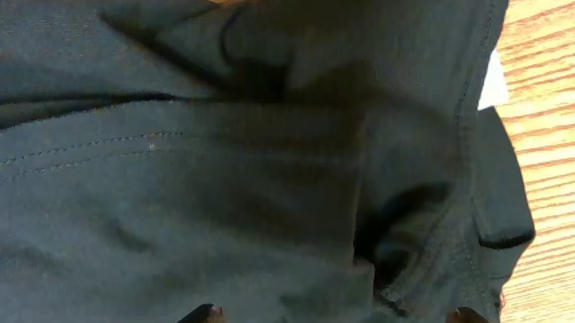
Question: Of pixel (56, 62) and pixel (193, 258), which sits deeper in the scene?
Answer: pixel (193, 258)

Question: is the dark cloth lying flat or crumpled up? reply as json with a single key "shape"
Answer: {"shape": "crumpled"}

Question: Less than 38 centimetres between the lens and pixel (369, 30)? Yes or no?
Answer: yes

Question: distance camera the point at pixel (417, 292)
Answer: around 21.2 centimetres

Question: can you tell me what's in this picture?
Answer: a crumpled piece of dark fabric with visible stitched seams is lying on a light wood-grain surface, with a bit of something white peeking out by its right edge.

